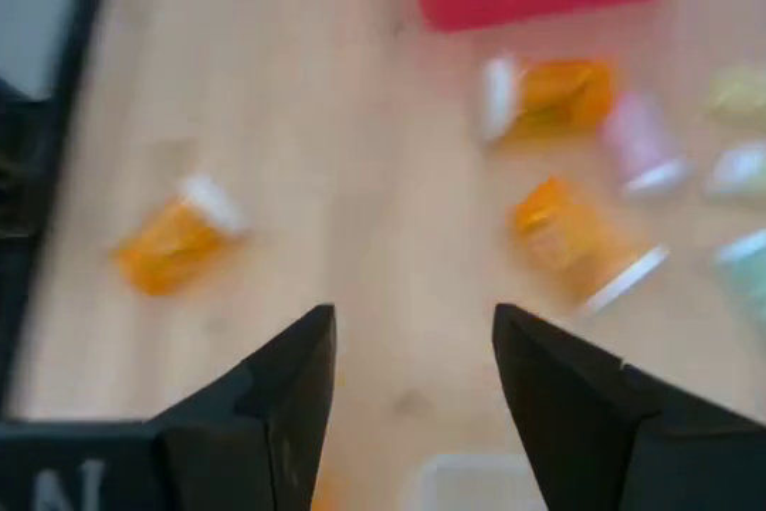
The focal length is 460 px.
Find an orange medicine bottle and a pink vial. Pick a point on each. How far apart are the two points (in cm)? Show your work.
Orange medicine bottle: at (165, 254), depth ≈ 25.3 cm
Pink vial: at (634, 134), depth ≈ 26.3 cm
Offset in the image plane ≈ 27.8 cm
Depth offset = 26.3 - 25.3 = 1.0 cm
Total distance = sqrt(offset in the image plane^2 + depth offset^2) = sqrt(27.8^2 + 1.0^2) = 27.8 cm
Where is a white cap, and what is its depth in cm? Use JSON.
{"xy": [200, 190], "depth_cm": 25.3}
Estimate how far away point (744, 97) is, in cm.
27.0
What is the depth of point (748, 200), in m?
0.26
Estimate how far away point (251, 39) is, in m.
0.33
